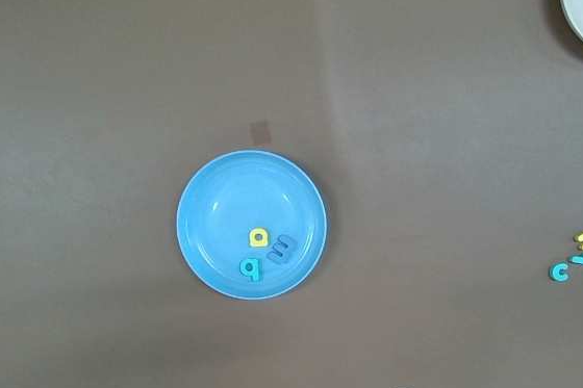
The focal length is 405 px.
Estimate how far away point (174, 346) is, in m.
0.579
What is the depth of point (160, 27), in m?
0.522
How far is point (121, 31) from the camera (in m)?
0.523
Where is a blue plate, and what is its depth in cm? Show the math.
Location: (253, 224)
Edge pixels: (176, 224), (327, 224)
Size in pixels = 327 - 176 = 151 px
Actual size ≈ 19.9 cm
Distance from the camera = focal length × actual size / size in pixels = 405 × 19.9 / 151 = 53.4 cm
